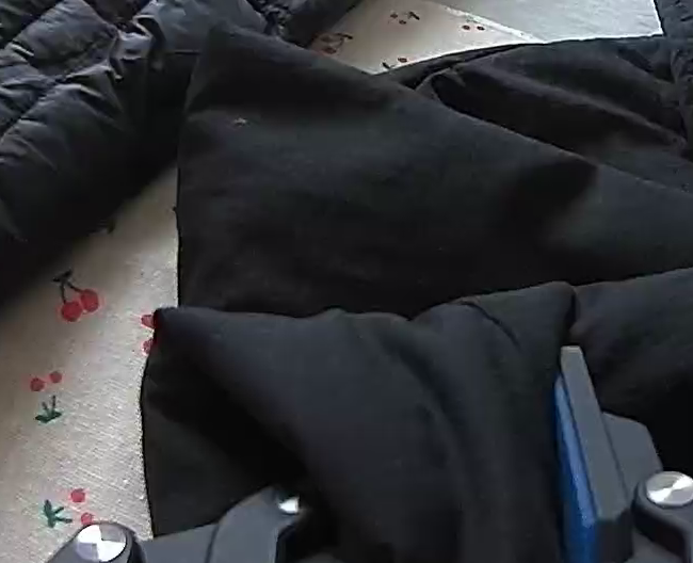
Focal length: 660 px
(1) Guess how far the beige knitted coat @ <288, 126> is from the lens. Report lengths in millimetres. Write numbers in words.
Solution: not in the image
(2) Where in the image can you see the black quilted puffer jacket?
Solution: <1, 35>
(3) Where in the image can you see a large black coat?
Solution: <481, 186>
